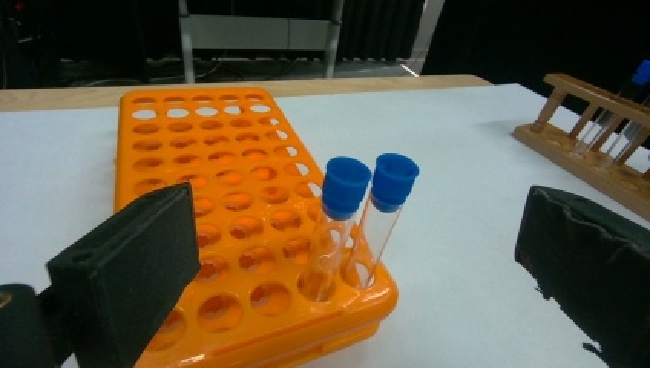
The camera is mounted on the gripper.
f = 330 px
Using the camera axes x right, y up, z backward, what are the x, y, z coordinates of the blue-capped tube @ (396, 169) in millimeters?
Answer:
(27, 6, -127)
